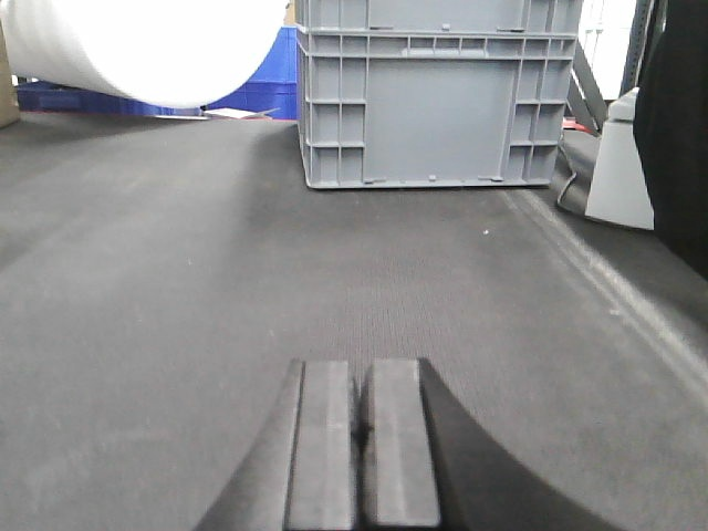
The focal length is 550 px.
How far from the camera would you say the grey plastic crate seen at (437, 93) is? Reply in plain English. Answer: The distance between the lens and the grey plastic crate seen at (437, 93) is 0.837 m.
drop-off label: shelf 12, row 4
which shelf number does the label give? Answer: the label says shelf 12.
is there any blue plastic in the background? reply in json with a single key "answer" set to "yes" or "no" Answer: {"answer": "yes"}
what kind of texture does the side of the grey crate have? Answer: it has raised ribs that form a grid of small rectangles around smooth flat panels.
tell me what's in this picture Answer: a gripper points out over a dark grey surface toward a grey plastic crate, with a big white rounded object and some blue plastic at the back left and a black object on the right.
